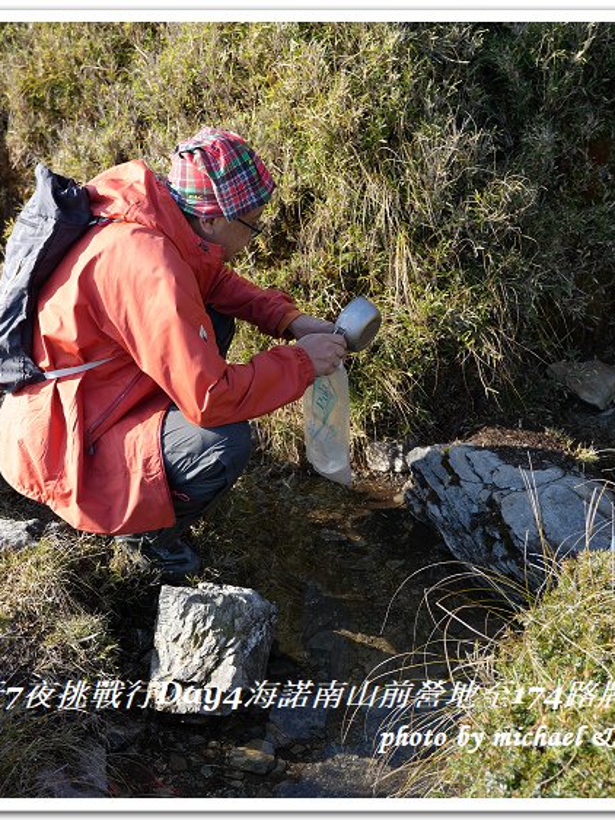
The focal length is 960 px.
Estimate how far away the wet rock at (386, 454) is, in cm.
482.8
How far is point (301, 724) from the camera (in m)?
3.701
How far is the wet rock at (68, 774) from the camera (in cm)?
334.2
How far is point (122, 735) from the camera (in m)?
3.631
